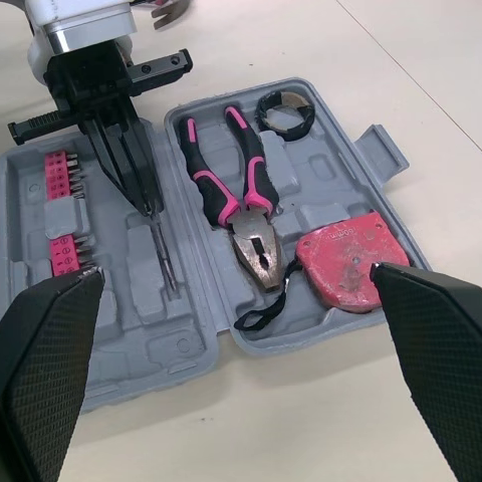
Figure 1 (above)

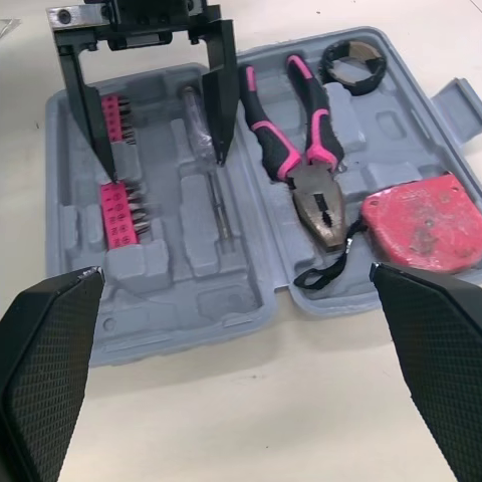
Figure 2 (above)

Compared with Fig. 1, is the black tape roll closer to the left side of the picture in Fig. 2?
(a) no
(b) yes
a
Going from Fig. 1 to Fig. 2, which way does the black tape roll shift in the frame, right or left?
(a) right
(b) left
a
